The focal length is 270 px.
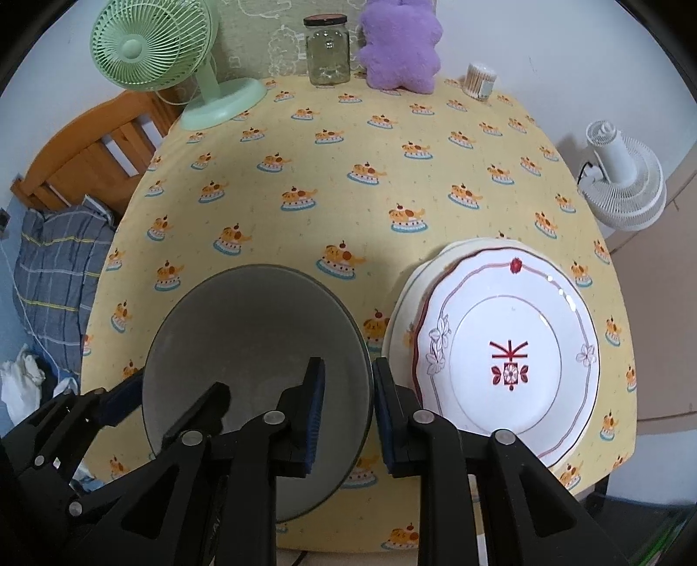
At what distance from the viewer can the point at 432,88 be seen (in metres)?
0.343

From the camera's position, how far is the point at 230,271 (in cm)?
13.6

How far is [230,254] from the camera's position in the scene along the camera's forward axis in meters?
0.249

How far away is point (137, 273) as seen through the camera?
245 millimetres

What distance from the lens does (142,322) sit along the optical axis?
225 millimetres

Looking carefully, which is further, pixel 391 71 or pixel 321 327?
pixel 391 71

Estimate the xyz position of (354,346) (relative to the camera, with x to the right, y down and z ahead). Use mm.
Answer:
(3, 20, 111)

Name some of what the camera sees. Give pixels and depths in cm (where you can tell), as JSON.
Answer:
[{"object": "white fan", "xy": [623, 183]}, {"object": "green fan", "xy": [161, 56]}, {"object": "glass jar", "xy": [328, 52]}, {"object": "cotton swab tub", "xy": [481, 81]}, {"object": "grey bowl", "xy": [252, 339], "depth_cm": 14.6}, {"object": "purple plush", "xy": [398, 44]}]

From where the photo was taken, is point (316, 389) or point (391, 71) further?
point (391, 71)

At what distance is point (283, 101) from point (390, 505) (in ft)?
1.786

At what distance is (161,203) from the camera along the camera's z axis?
0.921ft

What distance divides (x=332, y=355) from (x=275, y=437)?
5.7cm

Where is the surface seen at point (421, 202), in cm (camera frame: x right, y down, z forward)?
(7.9, -10.2, 26.5)

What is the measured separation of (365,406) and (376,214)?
20.5 centimetres

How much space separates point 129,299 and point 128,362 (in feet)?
0.238

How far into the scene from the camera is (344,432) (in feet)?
0.366

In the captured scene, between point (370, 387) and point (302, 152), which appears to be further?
point (302, 152)

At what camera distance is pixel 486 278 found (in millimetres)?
186
